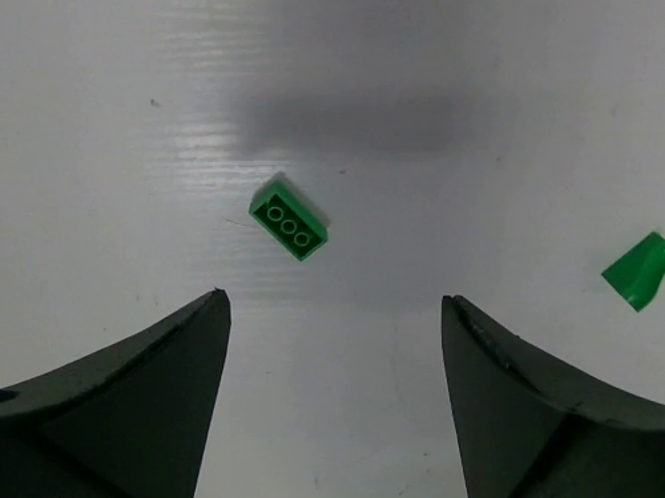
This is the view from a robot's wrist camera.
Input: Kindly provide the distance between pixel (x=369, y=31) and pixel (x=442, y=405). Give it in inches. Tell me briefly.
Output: The straight-line distance between pixel (x=369, y=31) and pixel (x=442, y=405) is 7.8 inches.
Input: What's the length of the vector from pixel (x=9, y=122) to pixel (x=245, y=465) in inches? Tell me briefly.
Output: A straight line from pixel (x=9, y=122) to pixel (x=245, y=465) would be 8.4 inches long.
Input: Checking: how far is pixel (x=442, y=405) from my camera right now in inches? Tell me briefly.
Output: Pixel (x=442, y=405) has a depth from the camera of 11.3 inches.
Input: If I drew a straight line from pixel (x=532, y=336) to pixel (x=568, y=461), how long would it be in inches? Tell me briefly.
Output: Going straight from pixel (x=532, y=336) to pixel (x=568, y=461) covers 8.5 inches.
